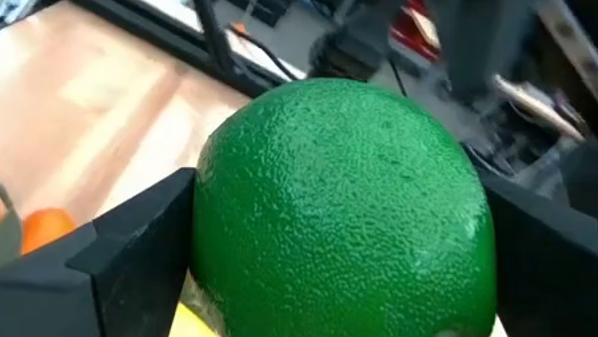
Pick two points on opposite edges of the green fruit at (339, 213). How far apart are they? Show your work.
Actual span ≈ 5.6 cm
Endpoints: (194, 213), (489, 213)
Apparent span = 489 − 194 = 295 px
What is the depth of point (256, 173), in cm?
7.8
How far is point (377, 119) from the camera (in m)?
0.08
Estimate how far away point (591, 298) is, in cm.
6.4
